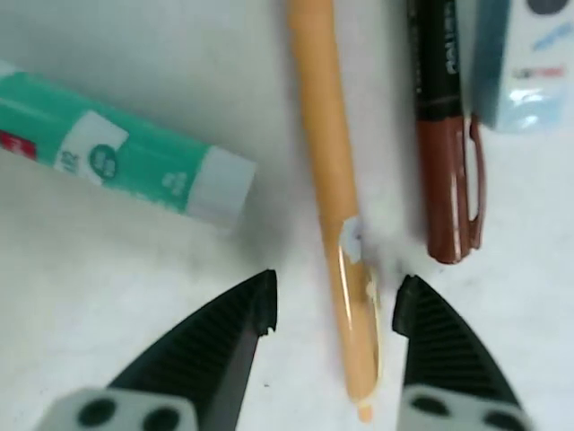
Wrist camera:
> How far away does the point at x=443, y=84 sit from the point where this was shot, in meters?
0.11 meters.
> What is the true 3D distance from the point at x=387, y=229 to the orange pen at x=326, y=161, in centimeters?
3 centimeters.
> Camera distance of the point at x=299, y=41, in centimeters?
11 centimeters.
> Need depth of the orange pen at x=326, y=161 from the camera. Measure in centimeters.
12 centimeters.
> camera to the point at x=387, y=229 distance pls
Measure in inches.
5 inches.
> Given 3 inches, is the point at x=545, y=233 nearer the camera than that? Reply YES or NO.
NO.
